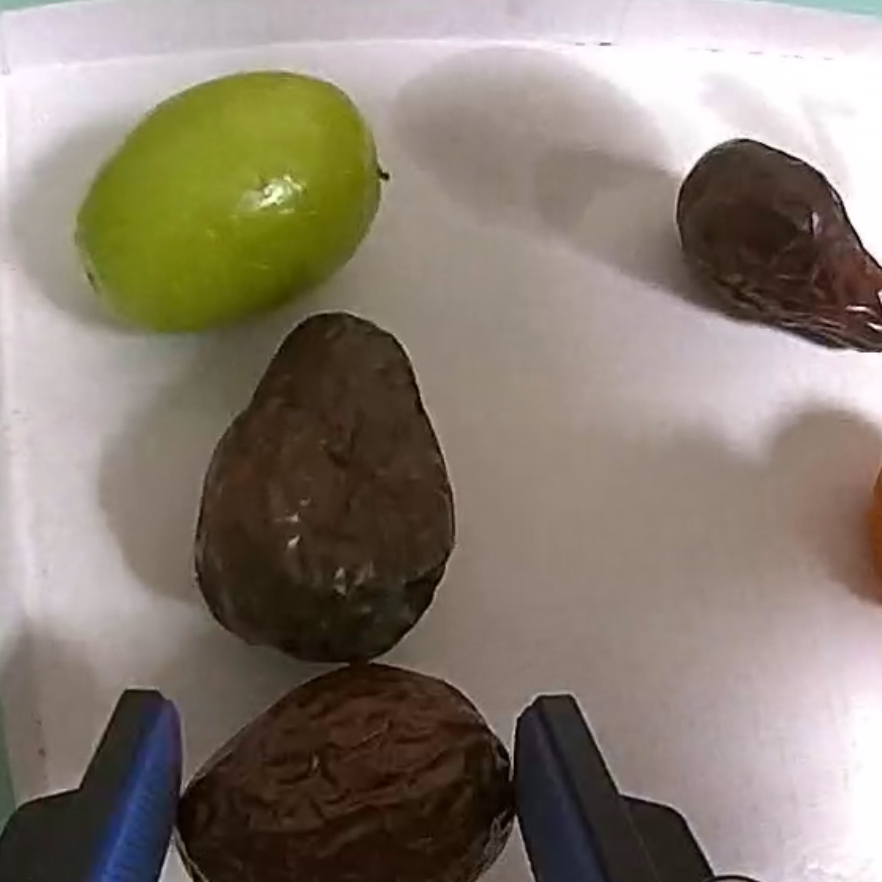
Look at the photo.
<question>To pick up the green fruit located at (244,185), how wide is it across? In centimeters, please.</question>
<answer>About 4.8 cm, judging by the image.</answer>
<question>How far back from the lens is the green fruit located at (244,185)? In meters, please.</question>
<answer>The camera is 0.138 m from the green fruit located at (244,185).</answer>
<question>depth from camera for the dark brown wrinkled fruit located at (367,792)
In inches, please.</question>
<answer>It's roughly 4.3 in from the lens.</answer>
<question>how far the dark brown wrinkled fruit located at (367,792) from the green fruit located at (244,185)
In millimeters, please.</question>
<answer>roughly 86 mm</answer>
